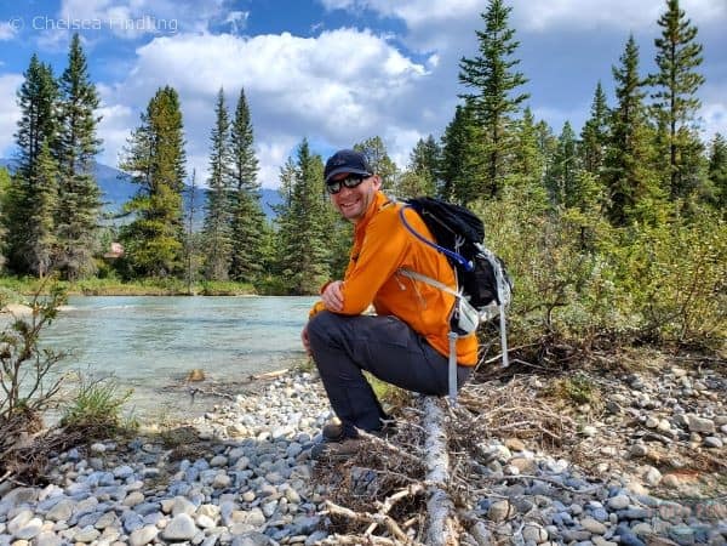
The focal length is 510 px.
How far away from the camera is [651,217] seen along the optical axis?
11773 millimetres

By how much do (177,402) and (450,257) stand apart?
455 centimetres

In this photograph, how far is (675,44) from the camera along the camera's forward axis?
28.2m

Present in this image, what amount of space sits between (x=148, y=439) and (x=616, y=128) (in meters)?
31.9

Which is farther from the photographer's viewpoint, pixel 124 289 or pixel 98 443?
pixel 124 289

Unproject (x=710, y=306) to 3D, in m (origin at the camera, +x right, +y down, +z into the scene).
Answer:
(3.54, 0.34, 5.24)

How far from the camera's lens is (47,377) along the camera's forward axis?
689 cm

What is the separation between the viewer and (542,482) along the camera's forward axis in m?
2.77

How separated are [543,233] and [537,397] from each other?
2386 mm

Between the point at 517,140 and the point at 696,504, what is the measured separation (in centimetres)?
2874

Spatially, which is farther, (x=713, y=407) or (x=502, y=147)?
(x=502, y=147)

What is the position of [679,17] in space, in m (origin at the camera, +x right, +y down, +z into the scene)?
(17.17, -13.87, 27.95)

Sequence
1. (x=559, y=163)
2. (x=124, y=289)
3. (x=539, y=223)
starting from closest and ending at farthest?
1. (x=539, y=223)
2. (x=124, y=289)
3. (x=559, y=163)

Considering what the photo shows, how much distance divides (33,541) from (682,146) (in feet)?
110

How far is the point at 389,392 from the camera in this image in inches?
166

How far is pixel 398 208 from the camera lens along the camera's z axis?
102 inches

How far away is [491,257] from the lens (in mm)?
2775

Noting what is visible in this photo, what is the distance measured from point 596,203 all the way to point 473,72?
84.1 ft

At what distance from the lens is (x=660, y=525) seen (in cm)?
226

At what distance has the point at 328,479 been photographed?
2.74 meters

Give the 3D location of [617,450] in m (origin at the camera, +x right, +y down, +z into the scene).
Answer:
(1.64, 1.15, 3.33)

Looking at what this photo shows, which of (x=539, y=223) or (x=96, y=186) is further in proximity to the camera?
(x=96, y=186)

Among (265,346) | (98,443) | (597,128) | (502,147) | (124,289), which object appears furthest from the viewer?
(597,128)
